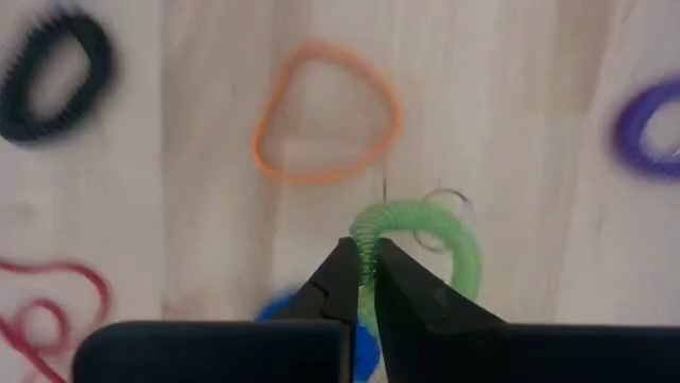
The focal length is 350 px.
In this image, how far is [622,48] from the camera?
0.486 ft

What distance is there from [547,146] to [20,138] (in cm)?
22.3

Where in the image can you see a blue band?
(273, 310)

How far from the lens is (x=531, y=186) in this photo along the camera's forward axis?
155 mm

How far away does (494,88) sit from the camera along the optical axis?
0.15 meters

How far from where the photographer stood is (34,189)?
0.484 feet

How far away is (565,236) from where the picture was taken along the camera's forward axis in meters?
0.16

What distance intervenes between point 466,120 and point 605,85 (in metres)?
0.06

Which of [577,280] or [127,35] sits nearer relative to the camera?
[127,35]

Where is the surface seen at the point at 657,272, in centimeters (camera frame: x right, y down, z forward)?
(15.1, 3.9, 16.3)

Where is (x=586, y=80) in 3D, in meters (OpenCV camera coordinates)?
(0.107, -0.048, 0.150)

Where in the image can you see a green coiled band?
(418, 246)

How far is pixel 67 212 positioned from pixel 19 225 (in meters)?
0.02

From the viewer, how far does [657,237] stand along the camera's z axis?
0.528 ft

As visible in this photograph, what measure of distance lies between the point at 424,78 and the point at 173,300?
0.491 feet

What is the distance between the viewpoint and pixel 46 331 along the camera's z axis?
157mm

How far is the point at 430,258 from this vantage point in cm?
15.7
